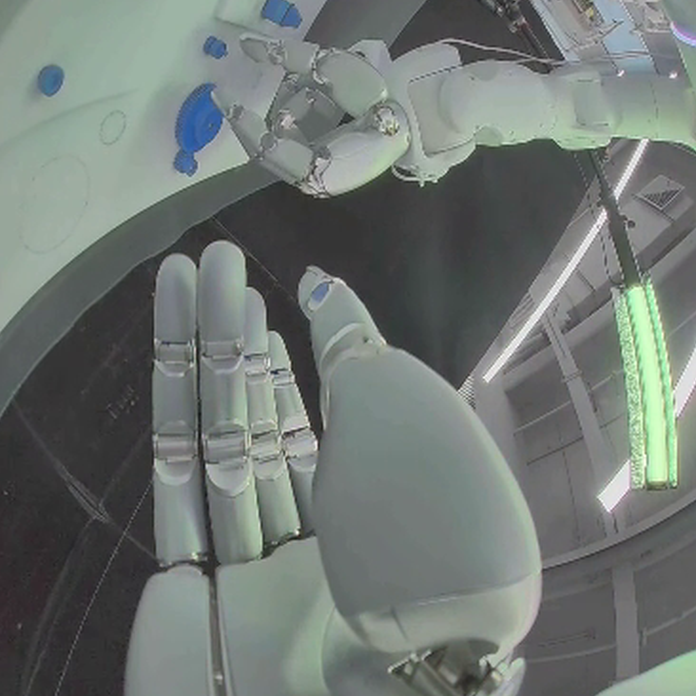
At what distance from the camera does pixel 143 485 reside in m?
0.520

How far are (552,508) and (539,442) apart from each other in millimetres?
571

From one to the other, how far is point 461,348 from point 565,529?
1.767m

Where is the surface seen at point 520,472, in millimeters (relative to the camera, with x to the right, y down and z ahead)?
(1725, 956, 2095)

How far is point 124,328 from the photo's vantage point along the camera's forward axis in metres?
0.595

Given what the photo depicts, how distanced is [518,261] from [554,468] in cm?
186.7

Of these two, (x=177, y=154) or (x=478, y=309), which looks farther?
(x=478, y=309)

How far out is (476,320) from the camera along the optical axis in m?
1.172

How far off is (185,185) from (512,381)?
313.5 centimetres

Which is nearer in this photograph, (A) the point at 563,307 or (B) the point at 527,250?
(B) the point at 527,250

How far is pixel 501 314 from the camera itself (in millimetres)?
1160

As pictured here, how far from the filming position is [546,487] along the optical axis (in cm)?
182.5

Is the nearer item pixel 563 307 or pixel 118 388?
pixel 118 388

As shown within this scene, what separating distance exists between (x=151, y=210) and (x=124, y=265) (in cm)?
6.1

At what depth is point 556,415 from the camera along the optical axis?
6.636 ft

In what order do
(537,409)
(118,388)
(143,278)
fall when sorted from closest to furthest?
(118,388) → (143,278) → (537,409)

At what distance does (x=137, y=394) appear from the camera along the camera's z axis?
1.889 ft

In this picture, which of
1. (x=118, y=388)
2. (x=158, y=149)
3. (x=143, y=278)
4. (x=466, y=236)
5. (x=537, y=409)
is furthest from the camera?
(x=537, y=409)

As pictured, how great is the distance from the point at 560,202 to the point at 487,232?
419 millimetres

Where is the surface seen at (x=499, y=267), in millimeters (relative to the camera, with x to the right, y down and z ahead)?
(687, -309, 1046)

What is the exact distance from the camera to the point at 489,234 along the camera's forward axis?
0.981 meters

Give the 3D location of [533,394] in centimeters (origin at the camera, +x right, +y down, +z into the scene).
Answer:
(199.1, 35.7, 232.0)

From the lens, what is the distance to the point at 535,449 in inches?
82.46
